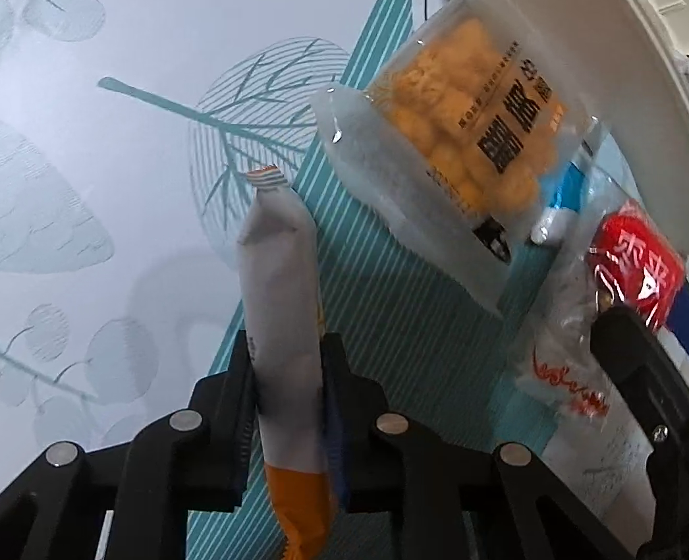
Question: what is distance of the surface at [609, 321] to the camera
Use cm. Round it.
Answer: Approx. 9 cm

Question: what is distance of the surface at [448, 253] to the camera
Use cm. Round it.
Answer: Approx. 13 cm

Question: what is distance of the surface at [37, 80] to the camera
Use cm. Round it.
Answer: Approx. 10 cm

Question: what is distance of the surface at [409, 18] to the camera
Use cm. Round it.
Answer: Approx. 15 cm

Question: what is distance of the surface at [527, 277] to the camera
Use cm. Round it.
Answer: Approx. 20 cm

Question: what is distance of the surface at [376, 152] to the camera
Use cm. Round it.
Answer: Approx. 12 cm

